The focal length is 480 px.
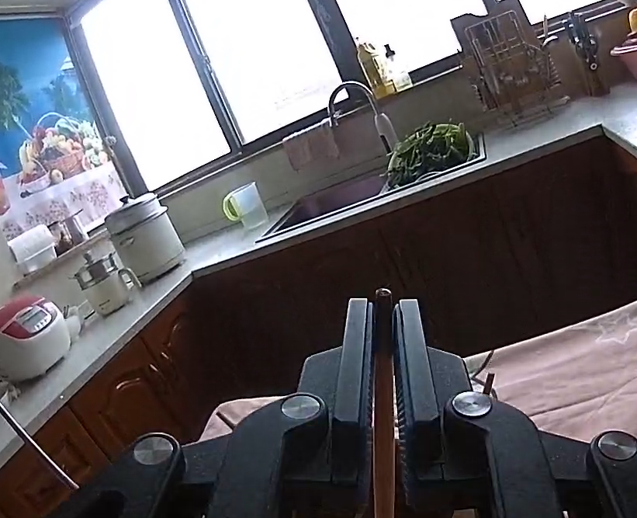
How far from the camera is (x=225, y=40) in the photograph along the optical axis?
2088 millimetres

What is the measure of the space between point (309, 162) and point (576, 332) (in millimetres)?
1543

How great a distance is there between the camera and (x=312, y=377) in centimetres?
9.8

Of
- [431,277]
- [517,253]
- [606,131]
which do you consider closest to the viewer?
[606,131]

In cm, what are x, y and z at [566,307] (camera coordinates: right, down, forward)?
(75.6, 17.2, 133.9)

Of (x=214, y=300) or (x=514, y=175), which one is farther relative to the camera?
(x=214, y=300)

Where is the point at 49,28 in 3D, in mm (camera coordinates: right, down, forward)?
(-1516, -1165, 2081)

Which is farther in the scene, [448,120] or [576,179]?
[448,120]

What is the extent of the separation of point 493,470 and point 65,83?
2.677 metres

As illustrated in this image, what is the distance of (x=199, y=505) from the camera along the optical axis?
7.4 cm

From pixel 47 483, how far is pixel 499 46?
1872mm

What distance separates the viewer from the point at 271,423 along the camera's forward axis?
3.19 inches

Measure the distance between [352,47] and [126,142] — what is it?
136.4 centimetres

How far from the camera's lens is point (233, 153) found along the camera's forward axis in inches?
88.89

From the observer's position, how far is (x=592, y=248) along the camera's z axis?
1.231m

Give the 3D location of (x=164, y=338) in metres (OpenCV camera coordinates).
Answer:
(-0.504, 0.269, 1.495)

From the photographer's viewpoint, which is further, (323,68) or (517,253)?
(323,68)

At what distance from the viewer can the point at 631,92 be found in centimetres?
121.1

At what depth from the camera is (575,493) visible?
66 mm

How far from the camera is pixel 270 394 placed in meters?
1.826

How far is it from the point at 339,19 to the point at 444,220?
1.100 meters

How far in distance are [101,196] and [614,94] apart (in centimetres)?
233.2

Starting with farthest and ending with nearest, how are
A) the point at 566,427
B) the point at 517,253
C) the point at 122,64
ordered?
the point at 122,64, the point at 517,253, the point at 566,427
